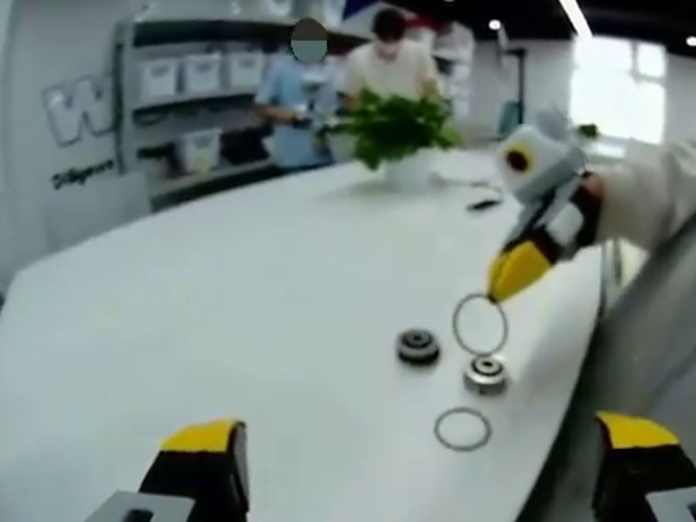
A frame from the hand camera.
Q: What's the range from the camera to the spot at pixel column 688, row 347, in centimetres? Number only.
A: 14.4
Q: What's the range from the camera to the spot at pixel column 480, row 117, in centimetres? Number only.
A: 453.3
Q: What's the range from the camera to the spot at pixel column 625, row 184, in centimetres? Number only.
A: 24.6
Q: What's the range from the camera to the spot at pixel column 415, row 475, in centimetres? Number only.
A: 20.8
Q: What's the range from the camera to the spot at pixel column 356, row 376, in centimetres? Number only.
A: 31.3
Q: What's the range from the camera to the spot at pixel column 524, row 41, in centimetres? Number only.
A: 395.6
